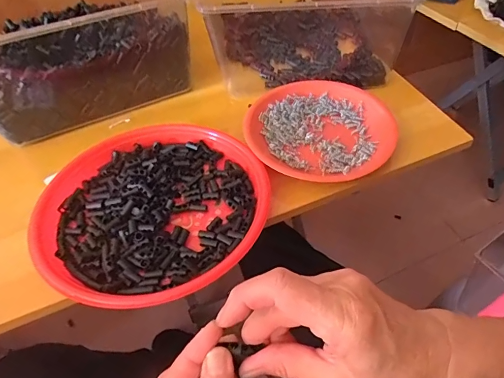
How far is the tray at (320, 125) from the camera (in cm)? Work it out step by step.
Endpoints: (243, 131), (398, 131)
Real size ≈ 21.1 cm
Size in pixels = 398 - 243 = 155 px
Focal length ≈ 390 px
Depth = focal length × real size / size in pixels = 390 × 21.1 / 155 = 53.1 cm
